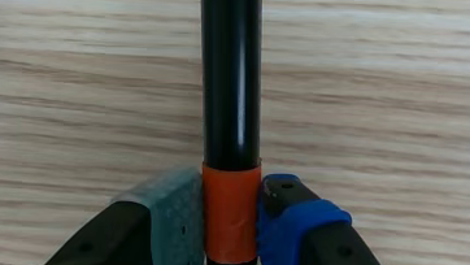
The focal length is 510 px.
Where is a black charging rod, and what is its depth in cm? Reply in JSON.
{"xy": [229, 35], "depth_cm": 9.4}
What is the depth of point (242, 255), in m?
0.113
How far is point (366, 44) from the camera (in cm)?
12.7
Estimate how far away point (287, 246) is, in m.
0.094
